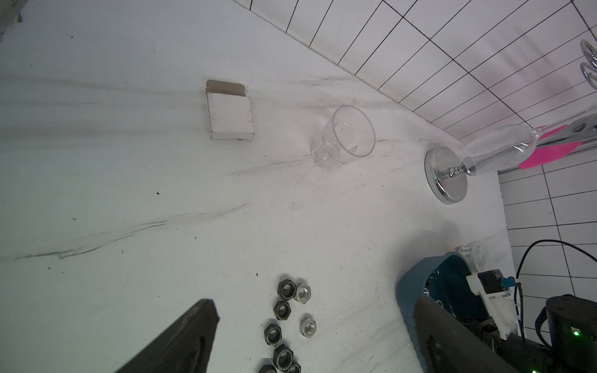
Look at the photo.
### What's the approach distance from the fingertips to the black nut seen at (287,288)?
15.0 cm

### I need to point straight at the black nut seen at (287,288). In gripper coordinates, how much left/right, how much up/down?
2.8 cm left and 17.6 cm down

